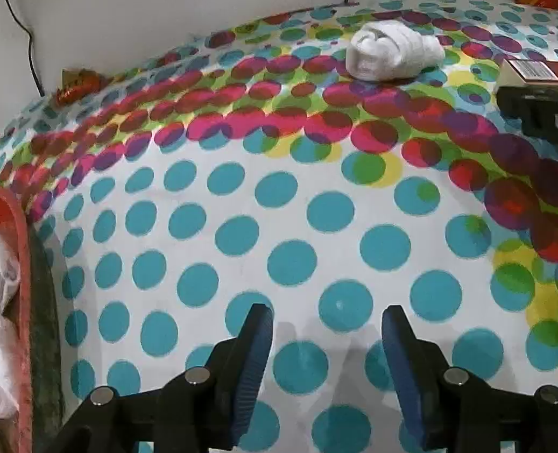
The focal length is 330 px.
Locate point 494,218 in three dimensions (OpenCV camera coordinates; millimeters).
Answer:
(108, -4, 142)

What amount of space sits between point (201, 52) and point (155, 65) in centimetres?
5.5

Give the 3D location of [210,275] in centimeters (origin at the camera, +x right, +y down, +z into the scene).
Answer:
(-3.6, 2.5, 16.8)

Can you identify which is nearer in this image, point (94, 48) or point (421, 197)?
point (421, 197)

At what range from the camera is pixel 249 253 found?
0.551ft

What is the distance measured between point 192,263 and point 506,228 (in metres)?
0.17

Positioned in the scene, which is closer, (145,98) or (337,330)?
(337,330)

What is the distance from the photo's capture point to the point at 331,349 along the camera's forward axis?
0.14m

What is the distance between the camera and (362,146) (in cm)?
18.4

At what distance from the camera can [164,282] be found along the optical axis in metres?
0.17

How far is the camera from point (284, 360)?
0.452 ft

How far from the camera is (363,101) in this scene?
20.1 centimetres

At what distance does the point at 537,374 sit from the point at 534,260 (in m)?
0.06

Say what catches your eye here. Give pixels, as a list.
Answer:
- round red tray [22,262]

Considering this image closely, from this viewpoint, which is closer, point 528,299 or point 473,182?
point 528,299

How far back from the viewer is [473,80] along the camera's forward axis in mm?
191

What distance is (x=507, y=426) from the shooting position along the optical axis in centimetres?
5.6

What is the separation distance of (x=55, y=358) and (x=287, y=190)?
0.587 ft
